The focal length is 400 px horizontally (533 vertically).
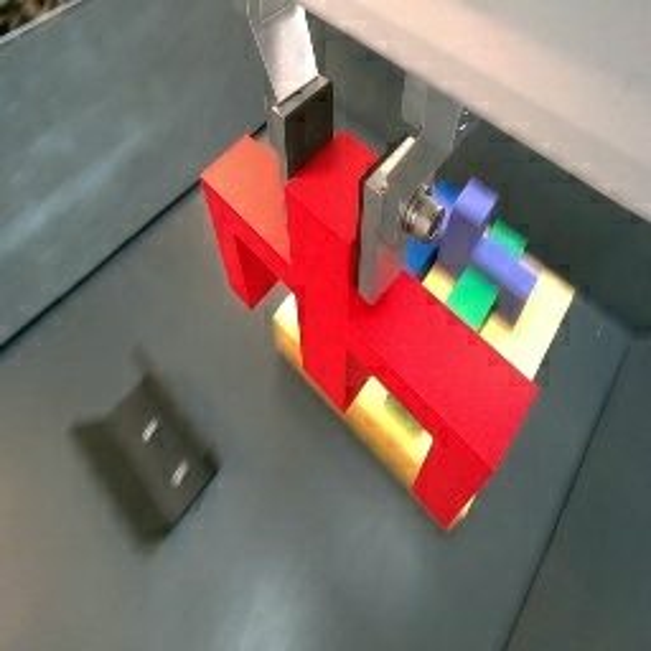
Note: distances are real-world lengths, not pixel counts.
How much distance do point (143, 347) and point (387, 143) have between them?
1.322 ft

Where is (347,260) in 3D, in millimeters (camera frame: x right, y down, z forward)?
(10, -16, 133)

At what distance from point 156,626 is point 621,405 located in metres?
0.486

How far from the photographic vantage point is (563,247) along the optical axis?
1.573ft

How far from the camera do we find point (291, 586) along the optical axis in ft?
1.186

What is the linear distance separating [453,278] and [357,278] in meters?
0.313

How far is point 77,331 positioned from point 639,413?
2.022 feet

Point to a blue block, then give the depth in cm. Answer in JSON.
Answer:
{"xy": [476, 217], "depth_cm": 37.1}

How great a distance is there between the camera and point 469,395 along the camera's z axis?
5.32 inches

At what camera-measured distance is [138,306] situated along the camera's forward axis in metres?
0.482

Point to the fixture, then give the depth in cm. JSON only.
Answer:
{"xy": [153, 448], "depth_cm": 40.3}

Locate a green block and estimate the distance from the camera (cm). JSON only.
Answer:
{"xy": [474, 298], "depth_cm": 39.1}

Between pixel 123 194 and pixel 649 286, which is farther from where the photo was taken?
pixel 123 194

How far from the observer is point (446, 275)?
43.3 cm

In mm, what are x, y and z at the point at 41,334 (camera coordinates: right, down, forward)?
(-327, 8, 465)

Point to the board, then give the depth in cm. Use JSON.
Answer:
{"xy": [400, 428], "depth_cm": 36.5}

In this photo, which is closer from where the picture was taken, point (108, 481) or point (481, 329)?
point (108, 481)

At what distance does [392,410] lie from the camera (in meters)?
0.367

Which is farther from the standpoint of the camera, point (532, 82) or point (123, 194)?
point (123, 194)

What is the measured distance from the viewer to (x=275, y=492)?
0.395 metres

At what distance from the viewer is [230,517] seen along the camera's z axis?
0.385m
